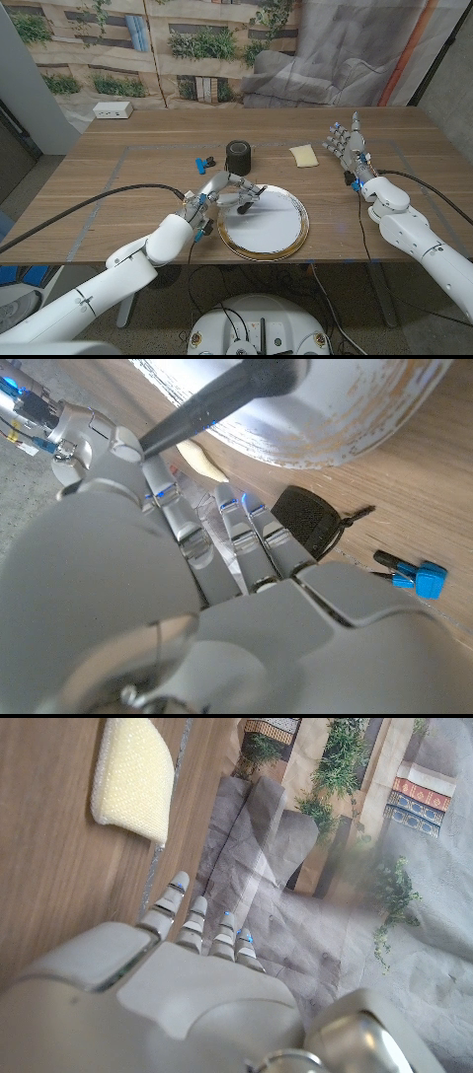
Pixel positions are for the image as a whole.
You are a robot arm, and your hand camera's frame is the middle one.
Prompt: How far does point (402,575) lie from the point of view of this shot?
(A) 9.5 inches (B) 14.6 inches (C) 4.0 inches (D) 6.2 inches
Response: (A)

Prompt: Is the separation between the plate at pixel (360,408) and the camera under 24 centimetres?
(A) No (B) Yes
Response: (B)

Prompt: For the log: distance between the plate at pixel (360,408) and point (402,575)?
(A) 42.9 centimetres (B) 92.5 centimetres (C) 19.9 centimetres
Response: (C)

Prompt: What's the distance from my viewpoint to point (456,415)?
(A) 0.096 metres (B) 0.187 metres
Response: (A)

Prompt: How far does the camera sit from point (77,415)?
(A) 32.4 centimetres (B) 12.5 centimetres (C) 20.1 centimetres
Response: (A)

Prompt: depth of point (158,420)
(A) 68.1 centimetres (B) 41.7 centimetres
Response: (B)

